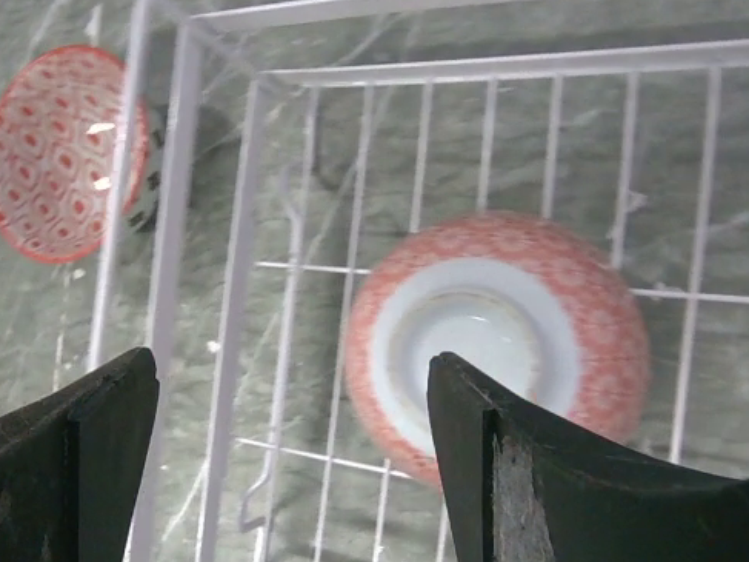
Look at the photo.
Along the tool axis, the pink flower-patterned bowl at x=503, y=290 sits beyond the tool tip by forty-four millimetres.
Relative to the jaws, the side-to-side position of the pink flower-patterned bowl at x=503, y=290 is sixty-five millimetres right.
